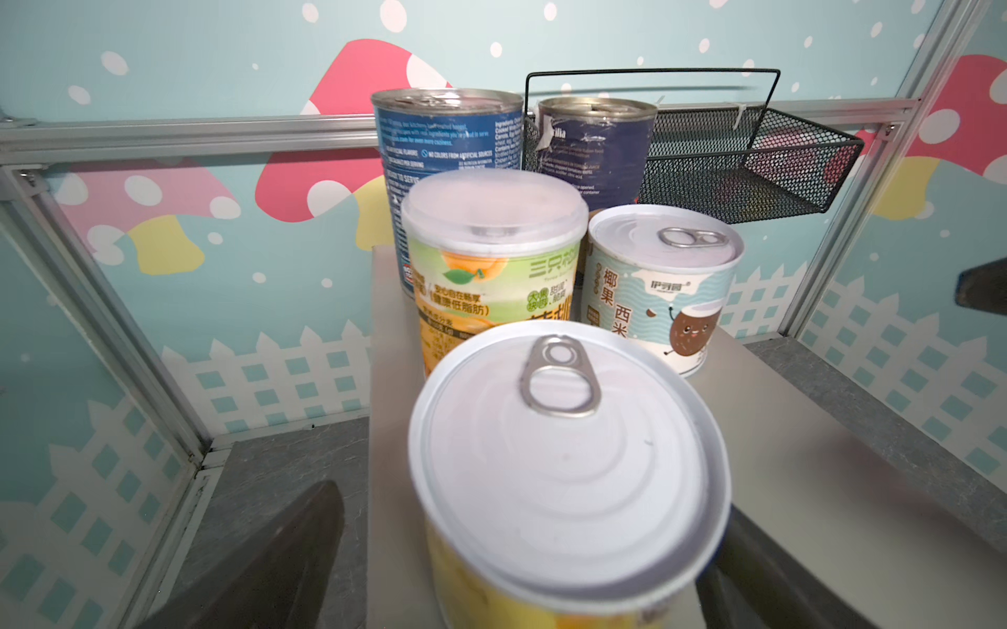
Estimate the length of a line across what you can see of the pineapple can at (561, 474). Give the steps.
Physical size ≈ 7.0 cm
Edge pixels: (409, 474), (730, 474)
Size in the image = 730 - 409 = 321 px
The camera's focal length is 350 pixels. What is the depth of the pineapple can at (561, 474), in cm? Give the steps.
Distance = focal length * physical size / size in the image = 350 * 7.0 / 321 = 7.6 cm
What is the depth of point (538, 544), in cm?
6.6
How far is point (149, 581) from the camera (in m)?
0.42
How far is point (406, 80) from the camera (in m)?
0.42
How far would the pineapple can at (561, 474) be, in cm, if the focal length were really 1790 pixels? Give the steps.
Distance = focal length * physical size / size in the image = 1790 * 7.0 / 321 = 39.0 cm
